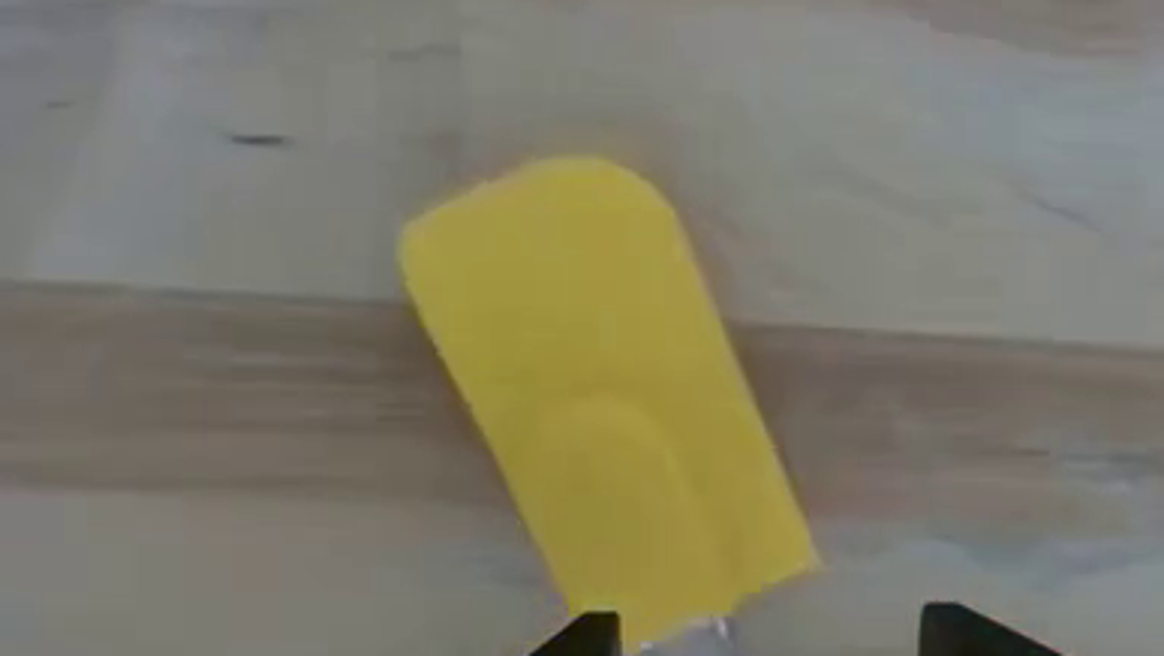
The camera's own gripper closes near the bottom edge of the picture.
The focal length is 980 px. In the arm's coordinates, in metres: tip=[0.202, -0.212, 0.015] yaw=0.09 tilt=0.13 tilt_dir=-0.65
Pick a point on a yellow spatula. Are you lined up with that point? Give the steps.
Yellow spatula: at (603, 395)
Where the gripper would land: (736, 556)
Error right in the picture ≈ -0.017 m
Error up in the picture ≈ 0.023 m
Picture right, in the arm's axes = (cos(yaw), sin(yaw)) = (cos(0.09), sin(0.09)) = (0.996, 0.090)
Picture up, in the arm's axes = (-sin(yaw), cos(yaw)) = (-0.090, 0.996)
Move = error right * picture right + error up * picture up = -0.017 * (0.996, 0.090) + 0.023 * (-0.090, 0.996) = (-0.019, 0.021) m
New position = tip + move = (0.202, -0.212) + (-0.019, 0.021) = (0.183, -0.191) m
Length of the move = sqrt((-0.019)^2 + 0.021^2) = 0.028 m
Lined up (within 0.02 m)? 0.028 >= 0.02, so no
